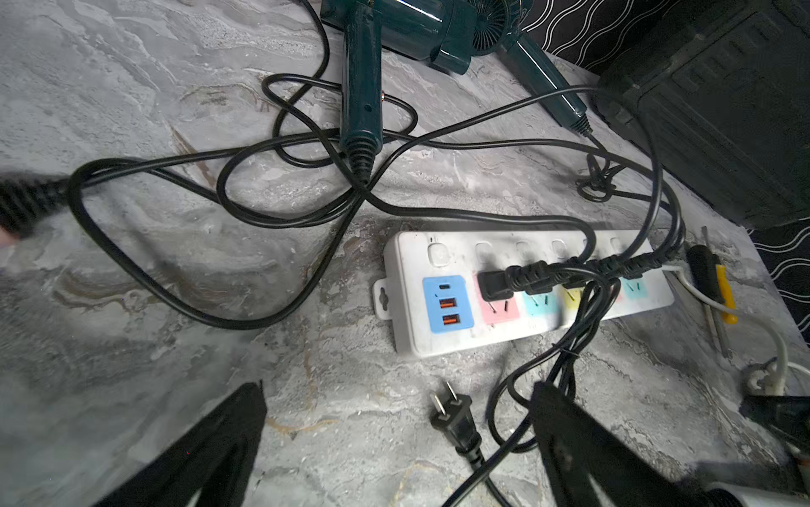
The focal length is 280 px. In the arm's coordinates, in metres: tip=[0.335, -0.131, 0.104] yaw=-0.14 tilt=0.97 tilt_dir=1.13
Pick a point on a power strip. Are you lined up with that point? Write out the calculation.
Power strip: pixel (481, 333)
Where the gripper would land if lowered vertically: (339, 392)
Gap right in the image: about 0.086 m
Gap up in the image: about 0.033 m
Image right, in the arm's axes = (cos(yaw), sin(yaw)) = (cos(-0.14), sin(-0.14)) = (0.990, -0.140)
Image up, in the arm's axes = (-sin(yaw), cos(yaw)) = (0.140, 0.990)
Move = gap right * image right + gap up * image up = 0.086 * (0.990, -0.140) + 0.033 * (0.140, 0.990) = (0.090, 0.021) m
New position = tip + move = (0.335, -0.131) + (0.090, 0.021) = (0.425, -0.110) m
Distance to move = sqrt(0.090^2 + 0.021^2) = 0.092 m
Lined up (within 0.02 m)? 0.092 >= 0.02, so no
